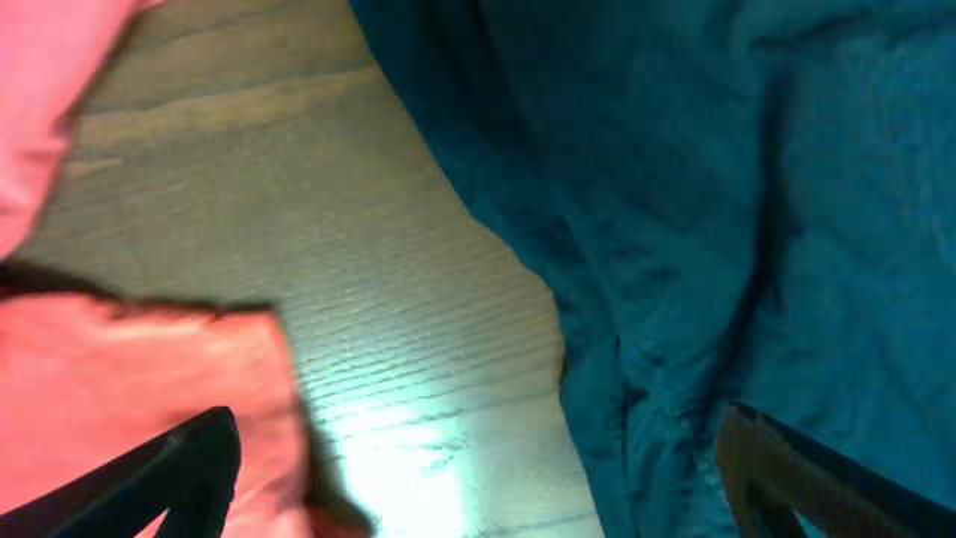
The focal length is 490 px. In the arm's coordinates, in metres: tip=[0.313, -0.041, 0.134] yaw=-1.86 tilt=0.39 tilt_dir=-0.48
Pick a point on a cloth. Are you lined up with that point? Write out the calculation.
Cloth: at (695, 150)
Where the gripper would land: (453, 322)
Error right in the picture: about 0.111 m
Error up in the picture: about 0.082 m
Picture right, in the arm's axes = (cos(yaw), sin(yaw)) = (cos(-1.86), sin(-1.86)) = (-0.285, -0.958)
Picture up, in the arm's axes = (-sin(yaw), cos(yaw)) = (0.958, -0.285)
Move = error right * picture right + error up * picture up = 0.111 * (-0.285, -0.958) + 0.082 * (0.958, -0.285) = (0.047, -0.130) m
Goal = tip + move = (0.313, -0.041) + (0.047, -0.130) = (0.360, -0.171) m
Length of the move = sqrt(0.047^2 + (-0.130)^2) = 0.138 m
Lined up (within 0.02 m)? 0.138 >= 0.02, so no
